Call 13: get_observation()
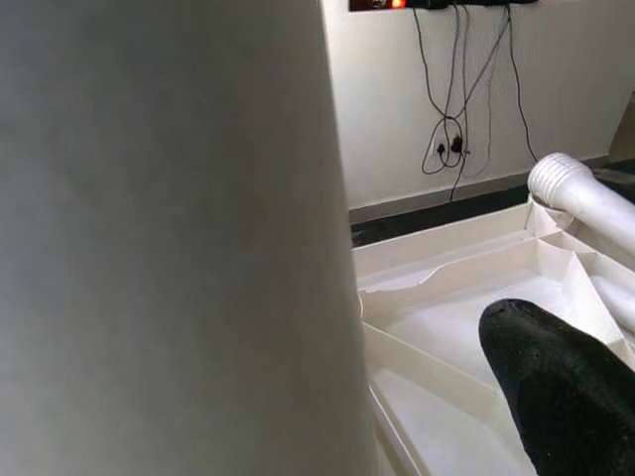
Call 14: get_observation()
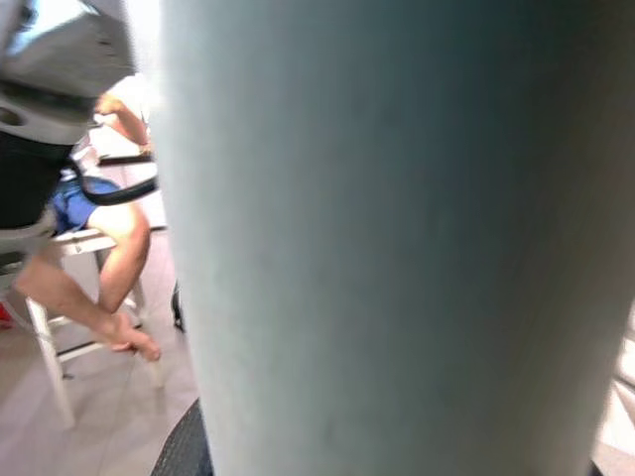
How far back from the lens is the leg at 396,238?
6.9 cm.
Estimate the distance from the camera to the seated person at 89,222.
111.3 cm.
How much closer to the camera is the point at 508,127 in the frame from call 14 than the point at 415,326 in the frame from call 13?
19.9 cm.
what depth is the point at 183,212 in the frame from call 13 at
4.3 cm.
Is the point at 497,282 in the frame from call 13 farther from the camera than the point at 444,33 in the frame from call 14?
Yes.
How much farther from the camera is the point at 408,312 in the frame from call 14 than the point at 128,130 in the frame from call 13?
2.9 cm.
